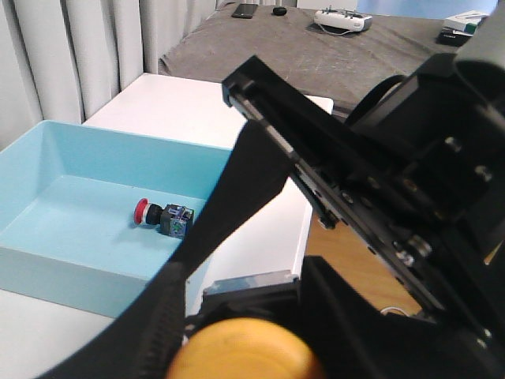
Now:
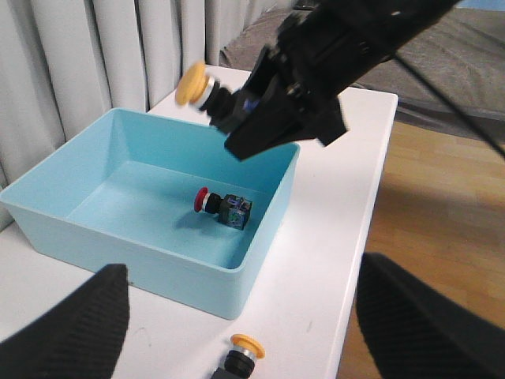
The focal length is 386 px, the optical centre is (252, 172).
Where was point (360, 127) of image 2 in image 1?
hidden
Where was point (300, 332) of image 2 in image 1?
hidden
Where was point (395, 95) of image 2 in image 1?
[330, 100]
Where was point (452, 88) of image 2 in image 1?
hidden
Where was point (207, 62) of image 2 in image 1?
[145, 71]
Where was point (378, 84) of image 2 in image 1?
[314, 90]
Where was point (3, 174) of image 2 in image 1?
out of view
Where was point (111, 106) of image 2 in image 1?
[42, 118]
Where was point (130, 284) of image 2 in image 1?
[67, 305]
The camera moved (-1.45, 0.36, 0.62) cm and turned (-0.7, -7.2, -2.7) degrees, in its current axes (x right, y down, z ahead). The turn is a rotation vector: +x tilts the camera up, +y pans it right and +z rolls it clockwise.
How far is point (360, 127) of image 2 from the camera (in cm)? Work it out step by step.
Match in image 1: hidden, so can't triangulate
Depth by eye ≈ 72.8 cm
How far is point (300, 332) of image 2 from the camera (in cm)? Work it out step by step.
Match in image 1: hidden, so can't triangulate
Depth by eye ≈ 42.3 cm
